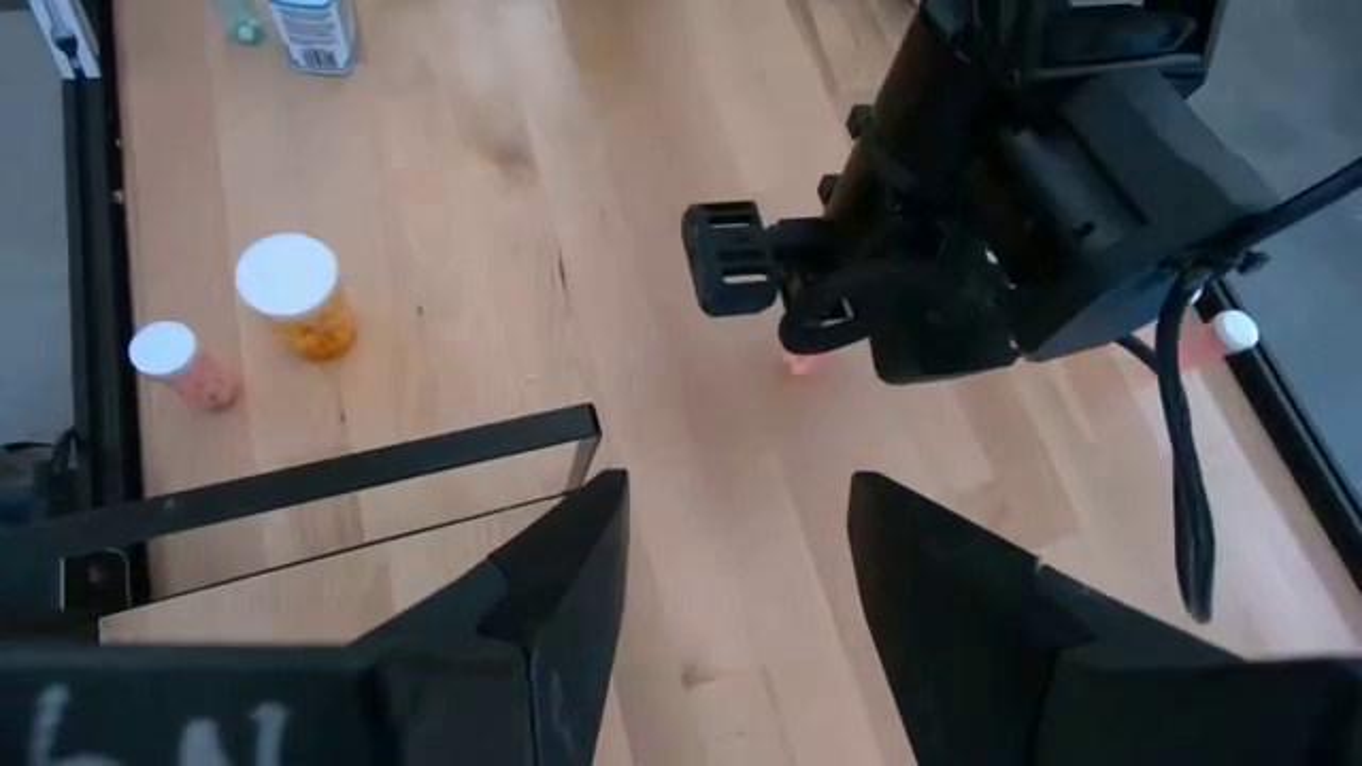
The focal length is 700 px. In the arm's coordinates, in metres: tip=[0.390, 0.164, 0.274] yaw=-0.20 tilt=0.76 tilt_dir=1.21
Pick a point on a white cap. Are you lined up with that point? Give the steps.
White cap: at (286, 264)
Going straight down, the gripper lands at: (617, 618)
Gap right in the picture: about -0.173 m
Gap up in the picture: about 0.155 m
Picture right, in the arm's axes = (cos(yaw), sin(yaw)) = (cos(-0.20), sin(-0.20)) = (0.980, -0.199)
Picture up, in the arm's axes = (-sin(yaw), cos(yaw)) = (0.199, 0.980)
Move = gap right * picture right + gap up * picture up = -0.173 * (0.980, -0.199) + 0.155 * (0.199, 0.980) = (-0.139, 0.186) m
New position = tip + move = (0.390, 0.164) + (-0.139, 0.186) = (0.251, 0.350) m
Distance to move = sqrt((-0.139)^2 + 0.186^2) = 0.232 m
Lined up (within 0.02 m)? 0.232 >= 0.02, so no
